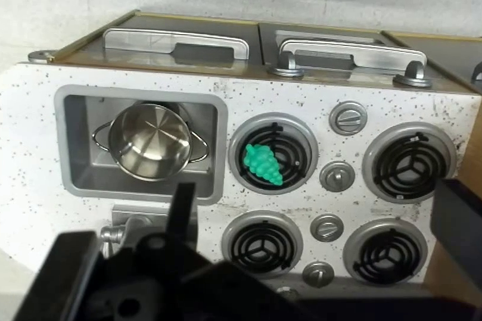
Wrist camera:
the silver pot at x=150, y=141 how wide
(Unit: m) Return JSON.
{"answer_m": 0.130}

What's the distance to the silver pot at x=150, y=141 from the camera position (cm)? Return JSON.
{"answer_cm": 69.9}

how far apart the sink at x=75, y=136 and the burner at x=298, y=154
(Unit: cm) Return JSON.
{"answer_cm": 34.2}

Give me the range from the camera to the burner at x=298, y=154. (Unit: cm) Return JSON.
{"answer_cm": 63.2}

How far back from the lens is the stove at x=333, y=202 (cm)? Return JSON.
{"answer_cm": 67.4}

